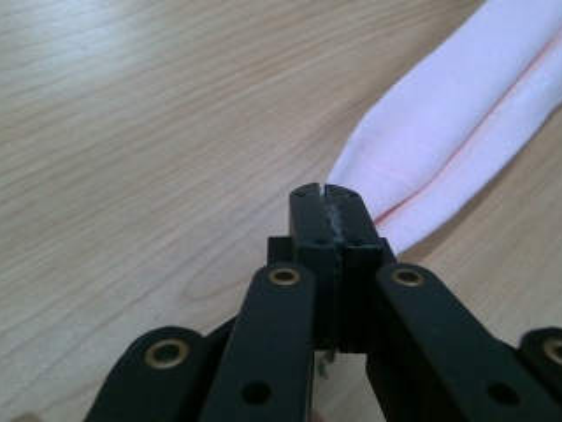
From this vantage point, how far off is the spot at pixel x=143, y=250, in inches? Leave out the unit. 4.3
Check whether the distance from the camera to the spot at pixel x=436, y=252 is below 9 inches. Yes
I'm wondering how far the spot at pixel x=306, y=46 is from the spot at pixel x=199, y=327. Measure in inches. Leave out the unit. 4.8
